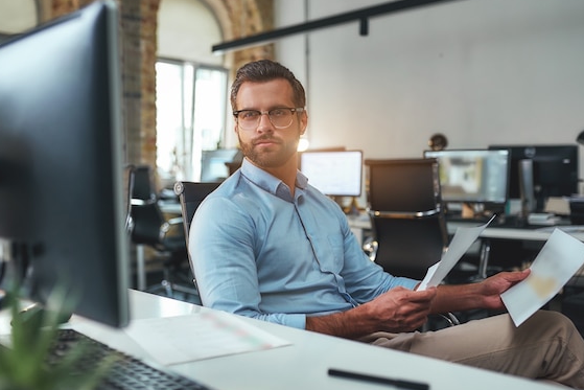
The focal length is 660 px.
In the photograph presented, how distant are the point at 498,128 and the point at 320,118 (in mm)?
2438

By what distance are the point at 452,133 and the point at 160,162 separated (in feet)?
11.2

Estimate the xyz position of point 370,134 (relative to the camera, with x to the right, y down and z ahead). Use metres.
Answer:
(0.91, -0.71, 7.69)

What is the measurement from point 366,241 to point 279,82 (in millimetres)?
2751

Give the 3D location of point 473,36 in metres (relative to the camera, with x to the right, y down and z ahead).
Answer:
(1.87, -1.64, 6.79)

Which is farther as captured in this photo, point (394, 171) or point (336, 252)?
point (394, 171)

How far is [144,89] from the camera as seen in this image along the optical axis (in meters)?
6.70

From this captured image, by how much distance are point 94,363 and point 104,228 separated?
0.27 metres

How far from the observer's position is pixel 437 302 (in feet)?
5.77

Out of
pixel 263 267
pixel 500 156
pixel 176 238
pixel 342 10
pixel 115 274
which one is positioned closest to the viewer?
pixel 115 274

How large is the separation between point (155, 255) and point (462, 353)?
18.8ft

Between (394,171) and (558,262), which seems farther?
(394,171)

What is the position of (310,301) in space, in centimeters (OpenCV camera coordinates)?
(5, 28, 171)

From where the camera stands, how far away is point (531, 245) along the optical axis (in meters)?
4.14

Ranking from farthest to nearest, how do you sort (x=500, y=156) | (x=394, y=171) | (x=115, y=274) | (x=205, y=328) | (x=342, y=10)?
(x=342, y=10), (x=500, y=156), (x=394, y=171), (x=205, y=328), (x=115, y=274)

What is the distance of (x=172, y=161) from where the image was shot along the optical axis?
26.2 feet

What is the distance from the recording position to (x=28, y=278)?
0.87 metres

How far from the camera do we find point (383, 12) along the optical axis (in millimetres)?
5795

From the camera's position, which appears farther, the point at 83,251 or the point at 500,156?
the point at 500,156

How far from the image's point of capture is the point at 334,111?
8.11m

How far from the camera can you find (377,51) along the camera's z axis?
300 inches

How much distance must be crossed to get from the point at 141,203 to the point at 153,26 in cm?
225

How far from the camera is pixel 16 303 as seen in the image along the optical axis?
611 mm
